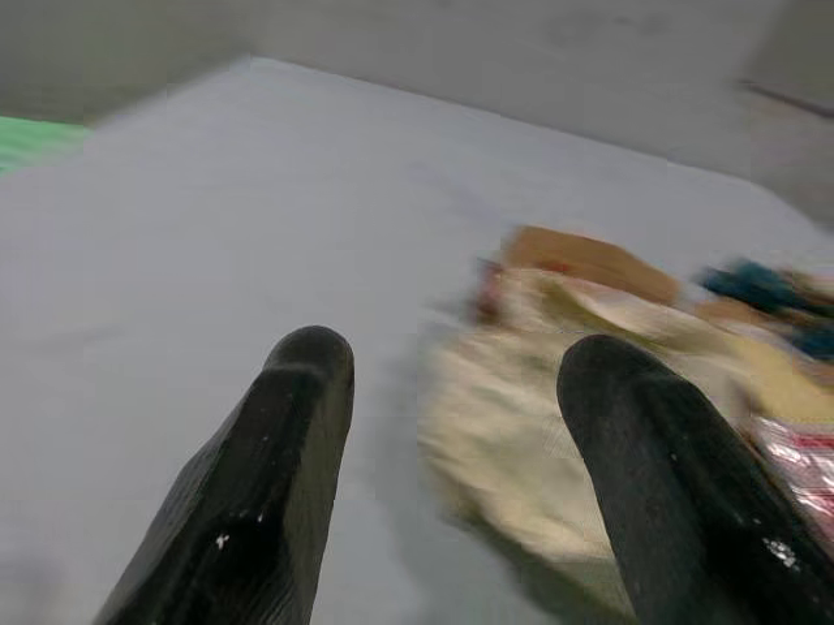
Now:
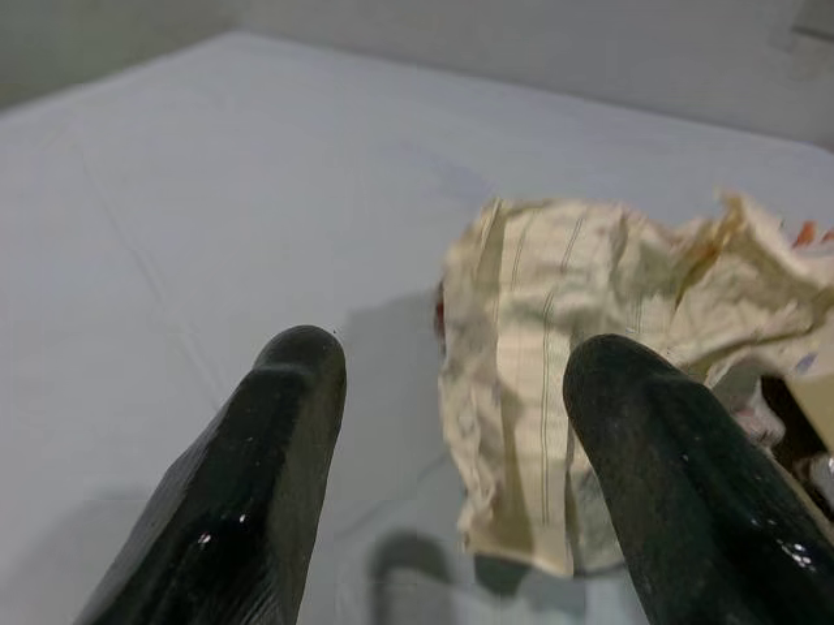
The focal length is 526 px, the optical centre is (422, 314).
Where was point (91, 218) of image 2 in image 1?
[198, 220]
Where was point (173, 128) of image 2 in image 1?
[231, 146]
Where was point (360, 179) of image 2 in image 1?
[390, 196]
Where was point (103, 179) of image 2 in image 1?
[194, 188]
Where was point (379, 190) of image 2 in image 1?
[407, 206]
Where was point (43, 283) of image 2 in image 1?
[184, 268]
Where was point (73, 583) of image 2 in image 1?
hidden
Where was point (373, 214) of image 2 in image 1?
[407, 225]
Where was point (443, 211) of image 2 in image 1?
[459, 225]
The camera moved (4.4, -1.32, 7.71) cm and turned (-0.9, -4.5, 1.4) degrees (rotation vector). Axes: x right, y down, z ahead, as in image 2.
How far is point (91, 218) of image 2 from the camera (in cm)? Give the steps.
Same point in image 1: (198, 220)
Lens distortion: small
Corrected for the turn = (198, 220) rotated by (0.9, 4.5, -1.4) degrees = (243, 219)
Parallax in x = 243 - 91 = 152 px
Pixels from centre = 243 - 422 = -179 px
Depth = (focal length * move right - pixels from centre * move ahead) / parallax = (526 * 4.4 - (-179) * 7.71) / 152 = (2314.4 - (-1380.09)) / 152 = 3694.49 / 152 = 24.3 cm
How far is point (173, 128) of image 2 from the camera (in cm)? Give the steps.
Same point in image 1: (231, 146)
Lens distortion: small
Corrected for the turn = (231, 146) rotated by (0.9, 4.5, -1.4) degrees = (272, 145)
Parallax in x = 272 - 173 = 99 px
Pixels from centre = 272 - 422 = -150 px
Depth = (focal length * move right - pixels from centre * move ahead) / parallax = (526 * 4.4 - (-150) * 7.71) / 99 = (2314.4 - (-1156.5)) / 99 = 3470.9 / 99 = 35.1 cm
